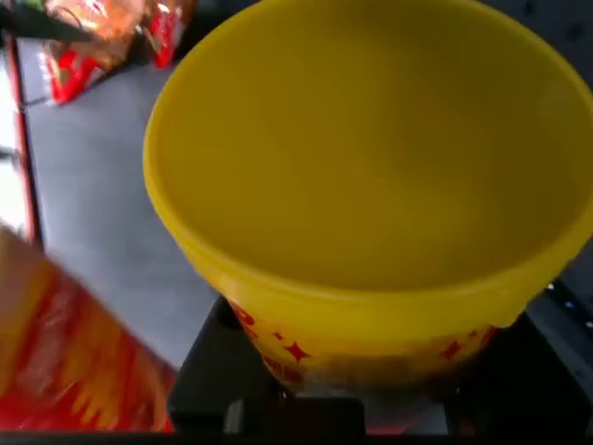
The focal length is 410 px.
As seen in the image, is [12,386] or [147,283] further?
[147,283]

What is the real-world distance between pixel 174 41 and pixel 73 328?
0.453 meters

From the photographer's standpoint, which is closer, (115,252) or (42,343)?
(42,343)

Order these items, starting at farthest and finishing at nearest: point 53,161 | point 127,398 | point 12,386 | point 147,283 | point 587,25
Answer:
point 53,161
point 147,283
point 127,398
point 587,25
point 12,386

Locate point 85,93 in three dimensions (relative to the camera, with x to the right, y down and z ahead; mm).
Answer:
(-266, -164, 525)

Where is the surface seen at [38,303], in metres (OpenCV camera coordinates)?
(-0.085, 0.027, 0.138)

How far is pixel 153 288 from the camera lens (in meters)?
0.343

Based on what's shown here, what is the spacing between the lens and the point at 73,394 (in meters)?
0.155

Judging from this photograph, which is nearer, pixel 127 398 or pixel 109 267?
pixel 127 398

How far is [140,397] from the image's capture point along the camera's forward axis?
7.92 inches

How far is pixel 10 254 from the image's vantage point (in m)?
0.121

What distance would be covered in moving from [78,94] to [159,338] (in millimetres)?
366

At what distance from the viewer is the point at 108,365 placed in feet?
0.578

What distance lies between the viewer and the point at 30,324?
13.3 cm

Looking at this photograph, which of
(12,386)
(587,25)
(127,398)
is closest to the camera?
(12,386)

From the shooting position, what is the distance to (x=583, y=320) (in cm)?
22.5

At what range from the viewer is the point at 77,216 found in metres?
0.399

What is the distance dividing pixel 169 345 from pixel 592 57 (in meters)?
0.312

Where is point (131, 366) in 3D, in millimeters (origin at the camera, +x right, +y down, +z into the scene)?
(-78, 68, 196)

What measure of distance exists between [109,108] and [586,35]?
19.29 inches

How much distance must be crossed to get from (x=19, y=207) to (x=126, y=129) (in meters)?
0.135

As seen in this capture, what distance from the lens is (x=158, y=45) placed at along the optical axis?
0.519 metres

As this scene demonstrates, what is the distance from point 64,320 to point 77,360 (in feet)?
0.057
